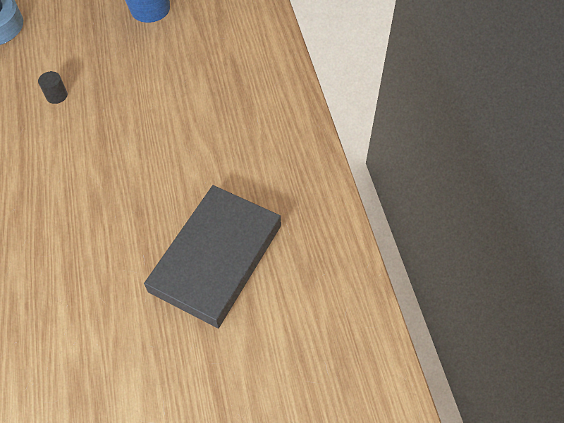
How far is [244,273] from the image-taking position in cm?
65.9

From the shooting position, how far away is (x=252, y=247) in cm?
67.5

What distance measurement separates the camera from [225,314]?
0.653 metres

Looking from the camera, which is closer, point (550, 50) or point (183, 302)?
point (183, 302)

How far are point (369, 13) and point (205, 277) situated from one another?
1.764 metres

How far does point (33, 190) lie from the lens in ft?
2.447

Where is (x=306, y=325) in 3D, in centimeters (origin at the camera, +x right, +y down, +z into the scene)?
(2.6, 12.1, 65.5)

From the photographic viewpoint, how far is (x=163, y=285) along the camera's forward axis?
0.652 m

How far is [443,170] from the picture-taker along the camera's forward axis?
1270mm

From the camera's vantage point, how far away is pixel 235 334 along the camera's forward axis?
65.1 cm

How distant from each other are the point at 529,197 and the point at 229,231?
51.7cm

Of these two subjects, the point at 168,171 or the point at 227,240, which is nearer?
the point at 227,240

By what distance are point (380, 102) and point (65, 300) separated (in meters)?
1.111

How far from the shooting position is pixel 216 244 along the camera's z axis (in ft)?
2.221

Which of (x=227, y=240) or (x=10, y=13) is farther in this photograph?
(x=10, y=13)

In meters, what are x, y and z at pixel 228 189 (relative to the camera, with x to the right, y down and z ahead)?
(-0.065, -0.027, 0.745)

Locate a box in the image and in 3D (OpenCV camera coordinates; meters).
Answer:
(213,256), at (-0.074, 0.048, 0.670)

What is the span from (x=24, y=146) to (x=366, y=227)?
43.9 centimetres
